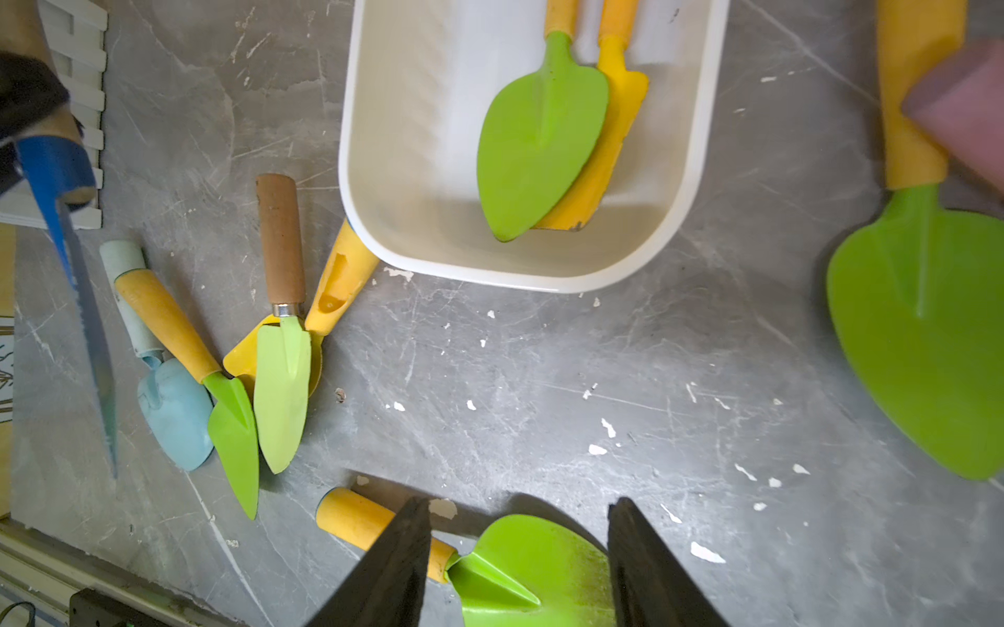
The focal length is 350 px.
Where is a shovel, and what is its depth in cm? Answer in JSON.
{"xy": [175, 403], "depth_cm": 29.3}
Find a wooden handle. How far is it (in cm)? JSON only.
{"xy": [277, 188], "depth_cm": 23.2}
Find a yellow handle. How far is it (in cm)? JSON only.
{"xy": [141, 288], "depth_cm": 28.1}
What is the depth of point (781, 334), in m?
0.17
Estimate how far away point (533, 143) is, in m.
0.19
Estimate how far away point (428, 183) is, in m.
0.22
